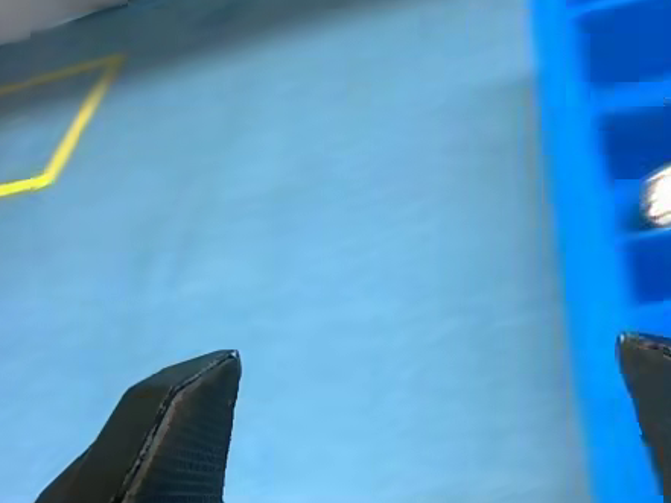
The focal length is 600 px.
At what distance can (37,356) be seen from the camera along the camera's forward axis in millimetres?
320

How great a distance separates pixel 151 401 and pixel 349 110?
0.899ft

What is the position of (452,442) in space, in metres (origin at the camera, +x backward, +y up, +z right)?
(-0.205, -0.067, 0.041)

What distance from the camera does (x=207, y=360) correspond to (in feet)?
0.319

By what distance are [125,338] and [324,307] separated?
10.9cm

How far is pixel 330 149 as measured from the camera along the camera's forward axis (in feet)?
1.048

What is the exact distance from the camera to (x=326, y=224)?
0.289 meters

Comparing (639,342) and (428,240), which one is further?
(428,240)

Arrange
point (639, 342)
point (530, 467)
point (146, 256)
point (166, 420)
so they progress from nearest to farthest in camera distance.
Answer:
point (166, 420)
point (639, 342)
point (530, 467)
point (146, 256)

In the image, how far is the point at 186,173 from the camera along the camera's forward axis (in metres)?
0.363

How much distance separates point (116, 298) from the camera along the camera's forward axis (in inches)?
12.68

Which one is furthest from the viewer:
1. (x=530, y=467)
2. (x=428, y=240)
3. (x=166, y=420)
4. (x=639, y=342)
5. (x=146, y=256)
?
(x=146, y=256)

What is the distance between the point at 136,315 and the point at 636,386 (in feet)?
0.854

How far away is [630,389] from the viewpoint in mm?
98

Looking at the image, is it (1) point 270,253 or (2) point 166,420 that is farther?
(1) point 270,253

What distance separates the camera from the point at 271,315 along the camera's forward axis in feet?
0.890

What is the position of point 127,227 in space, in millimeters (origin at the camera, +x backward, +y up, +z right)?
(-356, 14, -119)

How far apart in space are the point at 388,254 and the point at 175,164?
0.564ft

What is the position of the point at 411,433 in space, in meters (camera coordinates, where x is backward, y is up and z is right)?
(-0.212, -0.066, 0.027)

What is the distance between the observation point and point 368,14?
14.99 inches

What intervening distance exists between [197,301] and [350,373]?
98 mm

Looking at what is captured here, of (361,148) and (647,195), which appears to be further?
(361,148)

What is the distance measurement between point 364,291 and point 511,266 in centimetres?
6.2
